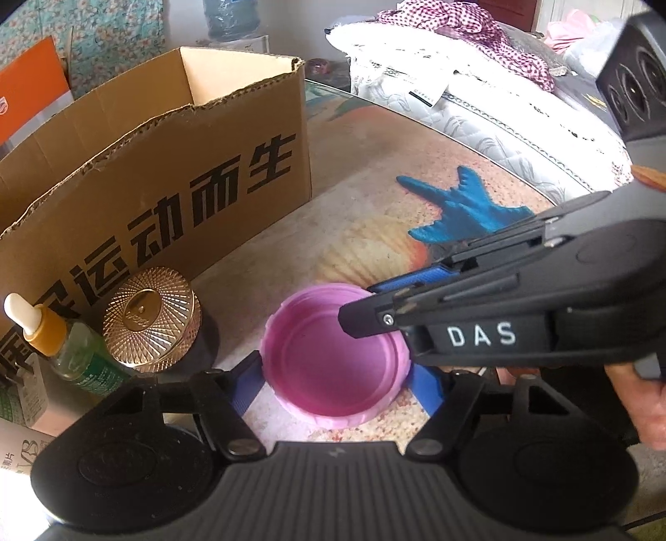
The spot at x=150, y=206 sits 14.1 centimeters from the camera.
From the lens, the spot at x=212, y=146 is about 14.6 centimeters away.
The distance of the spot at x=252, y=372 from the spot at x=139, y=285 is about 8.4 centimeters.
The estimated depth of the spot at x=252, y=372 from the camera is 12.6 centimeters.
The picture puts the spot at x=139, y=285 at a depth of 14.6 centimeters.
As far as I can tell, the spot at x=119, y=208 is 12.7 centimeters from the camera.
